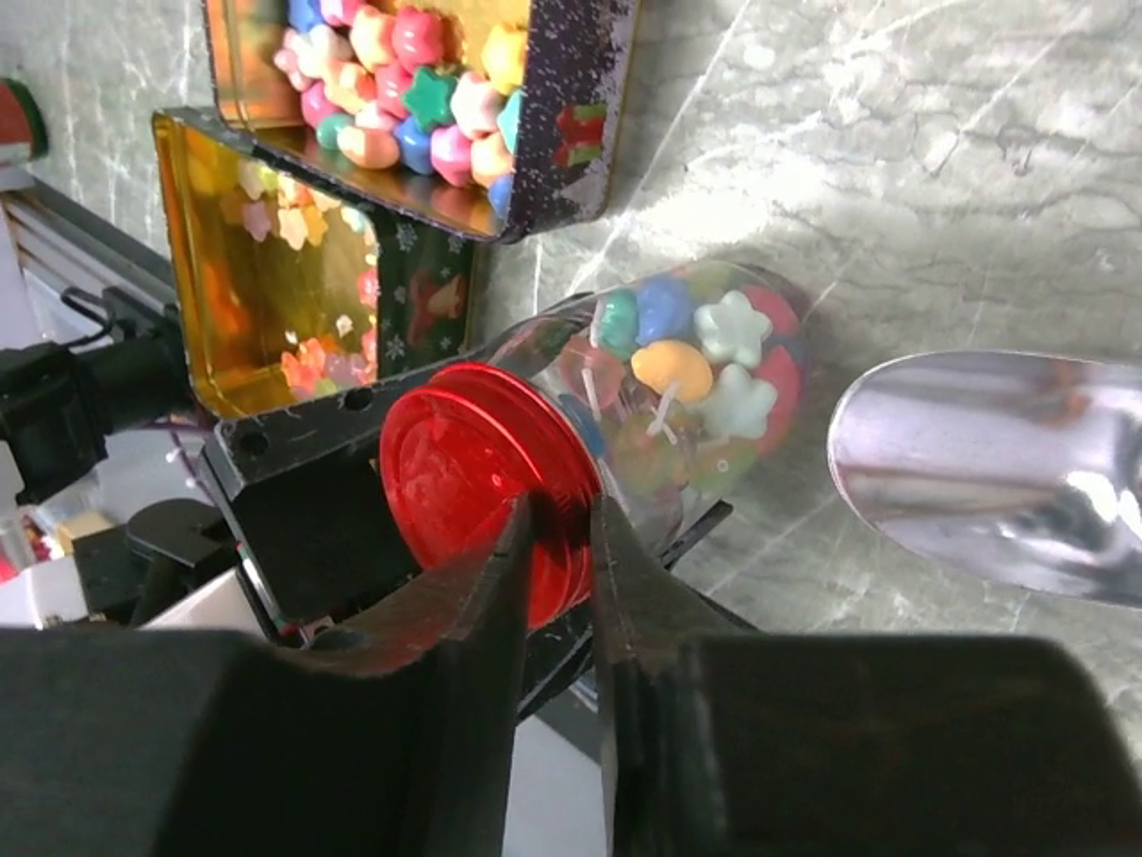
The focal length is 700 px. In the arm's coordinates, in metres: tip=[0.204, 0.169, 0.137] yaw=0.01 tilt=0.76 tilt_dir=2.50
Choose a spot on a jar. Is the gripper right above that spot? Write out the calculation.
Jar: at (652, 388)
Spot straight below the gripper: (637, 458)
Gap right in the image ≈ -0.006 m, ignoring height (the point only appears right of the landing spot because of the viewpoint)
Gap up in the image ≈ 0.012 m
Image right, in the arm's axes = (cos(yaw), sin(yaw)) = (cos(0.01), sin(0.01)) = (1.000, 0.010)
Image up, in the arm's axes = (-sin(yaw), cos(yaw)) = (-0.010, 1.000)
Move = gap right × image right + gap up × image up = -0.006 × (1.000, 0.010) + 0.012 × (-0.010, 1.000) = (-0.006, 0.012) m
New position = tip + move = (0.204, 0.169) + (-0.006, 0.012) = (0.198, 0.181) m
Distance to move = √((-0.006)² + 0.012²) = 0.013 m
Lined up (within 0.02 m)? 0.013 < 0.02, so yes
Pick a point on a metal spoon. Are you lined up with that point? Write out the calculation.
Metal spoon: at (989, 459)
Spot straight below the gripper: (637, 458)
Gap right in the image ≈ 0.069 m
Gap up in the image ≈ 0.004 m
Image right, in the arm's axes = (cos(yaw), sin(yaw)) = (cos(0.01), sin(0.01)) = (1.000, 0.010)
Image up, in the arm's axes = (-sin(yaw), cos(yaw)) = (-0.010, 1.000)
Move = gap right × image right + gap up × image up = 0.069 × (1.000, 0.010) + 0.004 × (-0.010, 1.000) = (0.069, 0.005) m
New position = tip + move = (0.204, 0.169) + (0.069, 0.005) = (0.273, 0.174) m
Distance to move = √(0.069² + 0.005²) = 0.069 m
Lined up (within 0.02 m)? 0.069 ≥ 0.02, so no
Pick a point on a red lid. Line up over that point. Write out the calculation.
Red lid: at (470, 441)
Spot straight below the gripper: (637, 458)
Gap right in the image ≈ -0.026 m
Gap up in the image ≈ 0.009 m
Image right, in the arm's axes = (cos(yaw), sin(yaw)) = (cos(0.01), sin(0.01)) = (1.000, 0.010)
Image up, in the arm's axes = (-sin(yaw), cos(yaw)) = (-0.010, 1.000)
Move = gap right × image right + gap up × image up = -0.026 × (1.000, 0.010) + 0.009 × (-0.010, 1.000) = (-0.026, 0.009) m
New position = tip + move = (0.204, 0.169) + (-0.026, 0.009) = (0.178, 0.178) m
Distance to move = √((-0.026)² + 0.009²) = 0.028 m
Lined up already (within 0.02 m)? 0.028 ≥ 0.02, so no
